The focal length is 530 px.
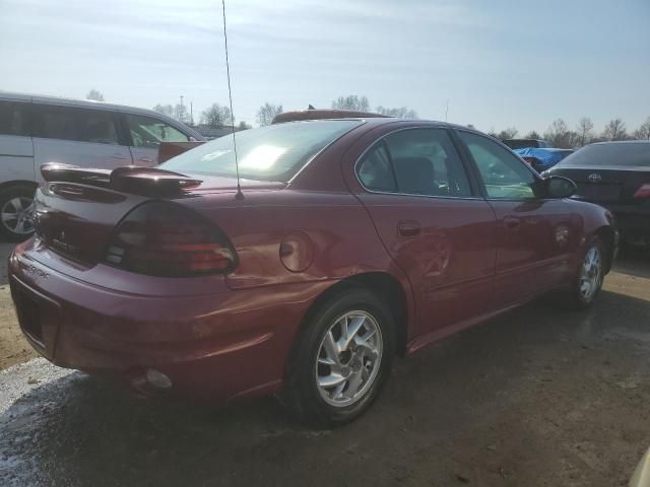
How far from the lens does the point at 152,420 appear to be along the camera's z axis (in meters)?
2.54

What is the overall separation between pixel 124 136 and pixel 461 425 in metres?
6.04

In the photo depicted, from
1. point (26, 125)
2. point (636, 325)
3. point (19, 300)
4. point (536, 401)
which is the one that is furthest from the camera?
point (26, 125)

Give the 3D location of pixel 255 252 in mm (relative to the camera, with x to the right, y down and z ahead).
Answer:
(-270, 33, 2047)

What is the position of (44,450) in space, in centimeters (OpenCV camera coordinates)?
(-122, 90, 229)

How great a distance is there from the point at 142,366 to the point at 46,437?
87 cm

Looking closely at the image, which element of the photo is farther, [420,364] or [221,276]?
[420,364]

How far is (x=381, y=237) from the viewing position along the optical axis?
2.53 metres

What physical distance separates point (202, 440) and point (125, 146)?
554cm

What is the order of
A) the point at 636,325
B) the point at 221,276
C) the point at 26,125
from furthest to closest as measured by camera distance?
the point at 26,125
the point at 636,325
the point at 221,276

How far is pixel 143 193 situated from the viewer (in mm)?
2025

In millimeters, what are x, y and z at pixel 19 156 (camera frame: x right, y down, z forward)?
(-3695, -1051, 6391)

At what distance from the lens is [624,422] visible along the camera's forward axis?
268cm

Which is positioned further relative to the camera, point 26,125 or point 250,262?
point 26,125

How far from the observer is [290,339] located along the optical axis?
87.0 inches

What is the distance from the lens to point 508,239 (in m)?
3.36

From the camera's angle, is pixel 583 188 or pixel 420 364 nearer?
pixel 420 364

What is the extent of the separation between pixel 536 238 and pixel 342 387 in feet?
6.34

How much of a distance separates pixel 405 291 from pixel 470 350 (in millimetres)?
1171

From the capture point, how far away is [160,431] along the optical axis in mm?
2453

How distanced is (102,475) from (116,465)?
8 centimetres

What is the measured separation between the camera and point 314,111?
4758mm

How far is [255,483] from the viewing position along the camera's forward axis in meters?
2.12
